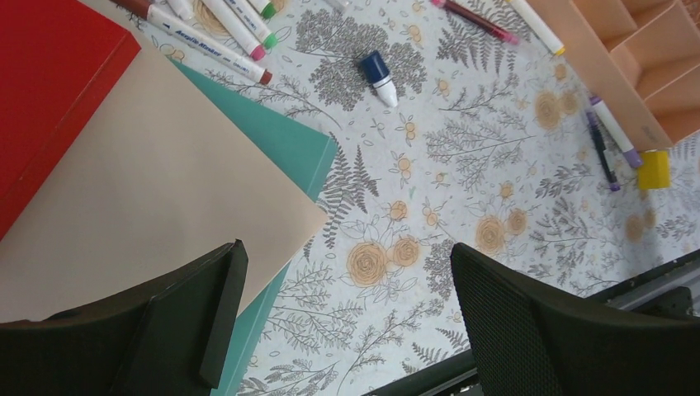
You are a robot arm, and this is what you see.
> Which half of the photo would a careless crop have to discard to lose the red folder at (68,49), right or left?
Left
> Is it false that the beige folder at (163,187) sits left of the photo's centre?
No
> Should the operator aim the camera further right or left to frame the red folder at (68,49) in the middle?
Left
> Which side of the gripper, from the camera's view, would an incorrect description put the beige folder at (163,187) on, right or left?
Right
